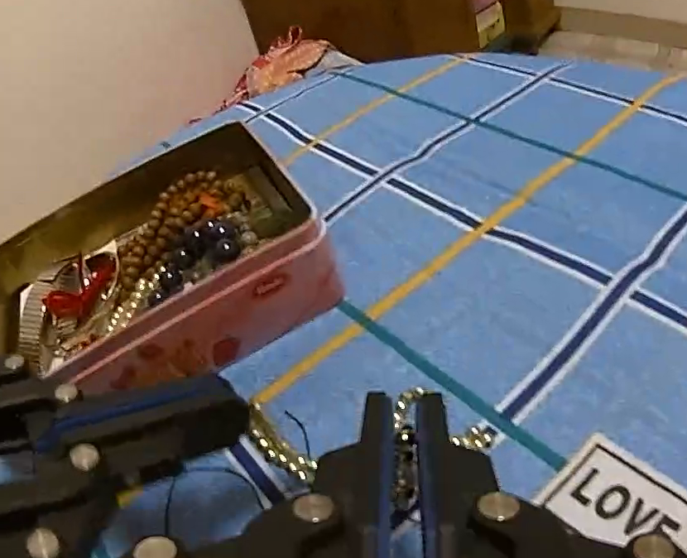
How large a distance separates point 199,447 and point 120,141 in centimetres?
127.3

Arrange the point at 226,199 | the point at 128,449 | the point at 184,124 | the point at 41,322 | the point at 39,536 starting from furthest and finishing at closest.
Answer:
the point at 184,124, the point at 226,199, the point at 41,322, the point at 128,449, the point at 39,536

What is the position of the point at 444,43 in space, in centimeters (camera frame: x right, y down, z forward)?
(25.7, -62.3, 122.1)

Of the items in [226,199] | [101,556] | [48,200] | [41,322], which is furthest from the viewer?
[48,200]

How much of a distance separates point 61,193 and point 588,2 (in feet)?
6.771

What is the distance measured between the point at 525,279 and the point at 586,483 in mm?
98

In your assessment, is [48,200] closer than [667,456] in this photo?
No

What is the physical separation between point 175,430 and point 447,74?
343 millimetres

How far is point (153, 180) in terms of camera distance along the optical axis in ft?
1.034

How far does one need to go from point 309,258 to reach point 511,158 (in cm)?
14.0

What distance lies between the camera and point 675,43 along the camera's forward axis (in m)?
1.585

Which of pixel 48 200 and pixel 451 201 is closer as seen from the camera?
pixel 451 201

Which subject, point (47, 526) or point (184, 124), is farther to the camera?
point (184, 124)

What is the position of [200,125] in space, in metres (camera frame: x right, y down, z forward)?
(-0.130, -0.136, 0.429)

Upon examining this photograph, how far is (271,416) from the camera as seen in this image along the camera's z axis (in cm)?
20.4

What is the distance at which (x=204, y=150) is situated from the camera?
1.049 ft

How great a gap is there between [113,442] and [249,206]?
21.8 centimetres

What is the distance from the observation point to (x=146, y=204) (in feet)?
1.062

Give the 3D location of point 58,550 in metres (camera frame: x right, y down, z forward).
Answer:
(-0.057, 0.052, 0.077)

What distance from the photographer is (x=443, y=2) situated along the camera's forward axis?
114.8cm

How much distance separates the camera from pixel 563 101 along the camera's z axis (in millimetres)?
305

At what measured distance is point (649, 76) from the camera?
0.302 m

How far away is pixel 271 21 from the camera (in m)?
1.332
